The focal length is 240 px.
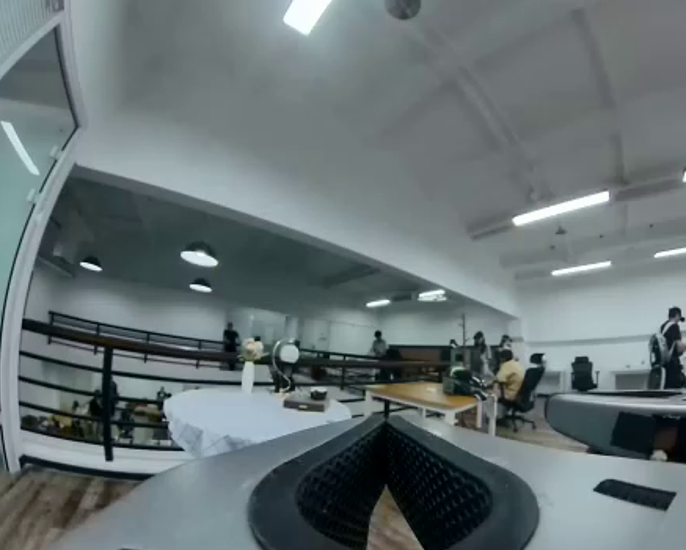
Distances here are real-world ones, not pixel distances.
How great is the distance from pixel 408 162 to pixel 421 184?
48.2cm

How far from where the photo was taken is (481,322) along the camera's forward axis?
5.506m

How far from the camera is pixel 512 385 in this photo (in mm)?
2652

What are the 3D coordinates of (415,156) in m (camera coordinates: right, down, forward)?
(0.965, -1.689, 3.093)

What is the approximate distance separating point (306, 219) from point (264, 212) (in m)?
0.415

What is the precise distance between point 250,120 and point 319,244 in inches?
58.17

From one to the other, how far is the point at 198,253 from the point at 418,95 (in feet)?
10.963

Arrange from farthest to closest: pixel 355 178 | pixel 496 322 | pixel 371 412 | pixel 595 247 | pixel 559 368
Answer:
pixel 496 322, pixel 559 368, pixel 595 247, pixel 355 178, pixel 371 412

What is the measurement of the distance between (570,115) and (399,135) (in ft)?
6.771

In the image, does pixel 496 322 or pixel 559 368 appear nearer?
pixel 559 368

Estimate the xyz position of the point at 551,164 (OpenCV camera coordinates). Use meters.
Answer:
(2.686, -1.576, 2.321)

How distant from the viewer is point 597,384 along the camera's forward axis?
3.000m

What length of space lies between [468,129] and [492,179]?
0.987 m

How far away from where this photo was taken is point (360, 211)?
2.757 m

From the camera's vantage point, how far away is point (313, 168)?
252.7cm

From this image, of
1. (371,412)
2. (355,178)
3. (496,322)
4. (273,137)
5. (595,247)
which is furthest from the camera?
(496,322)

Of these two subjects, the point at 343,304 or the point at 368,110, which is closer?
the point at 368,110

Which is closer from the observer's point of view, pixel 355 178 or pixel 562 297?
pixel 355 178

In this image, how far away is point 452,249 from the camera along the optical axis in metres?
3.749

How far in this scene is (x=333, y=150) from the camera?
273.3 centimetres

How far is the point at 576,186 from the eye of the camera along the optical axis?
2.424 m

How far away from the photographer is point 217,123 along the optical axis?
2.027 metres

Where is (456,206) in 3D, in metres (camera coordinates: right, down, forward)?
(1.943, -1.242, 3.830)
